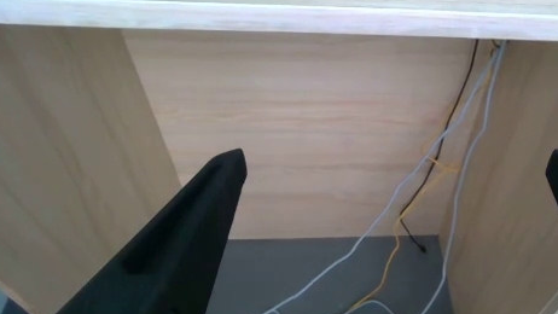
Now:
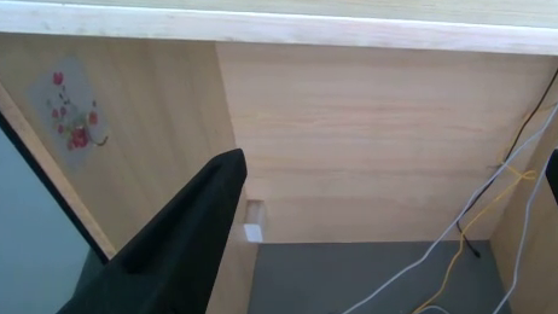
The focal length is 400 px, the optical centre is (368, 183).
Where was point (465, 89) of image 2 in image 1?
[381, 82]
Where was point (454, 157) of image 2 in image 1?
[384, 151]
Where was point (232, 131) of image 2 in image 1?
[157, 126]
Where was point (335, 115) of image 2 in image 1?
[254, 109]
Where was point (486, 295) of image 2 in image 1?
[427, 290]
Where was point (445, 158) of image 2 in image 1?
[374, 152]
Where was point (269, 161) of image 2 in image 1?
[198, 155]
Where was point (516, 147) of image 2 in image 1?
[444, 141]
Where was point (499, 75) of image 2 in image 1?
[412, 67]
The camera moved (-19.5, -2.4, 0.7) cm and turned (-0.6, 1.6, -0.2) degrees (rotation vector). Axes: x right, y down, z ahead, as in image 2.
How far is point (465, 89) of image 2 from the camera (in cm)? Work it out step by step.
In image 1: (381, 82)
Lens distortion: small
Without the rotation = (381, 82) rotated by (0.6, -1.6, 0.2) degrees = (370, 78)
Parallax in x = 370 - 465 = -95 px
Pixels from centre = 370 - 368 = 2 px
Depth = (focal length · move right - pixels from centre · move ahead) / parallax = (400 · (-19.5) - 2 · 0.7) / (-95) = (-7800 - 1.4) / (-95) = -7801.4 / (-95) = 82.1 cm
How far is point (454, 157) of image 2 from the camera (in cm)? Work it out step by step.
In image 1: (384, 151)
Lens distortion: small
Without the rotation = (384, 151) rotated by (0.6, -1.6, 0.2) degrees = (373, 147)
Parallax in x = 373 - 454 = -81 px
Pixels from centre = 373 - 368 = 5 px
Depth = (focal length · move right - pixels from centre · move ahead) / parallax = (400 · (-19.5) - 5 · 0.7) / (-81) = (-7800 - 3.5) / (-81) = -7803.5 / (-81) = 96.3 cm
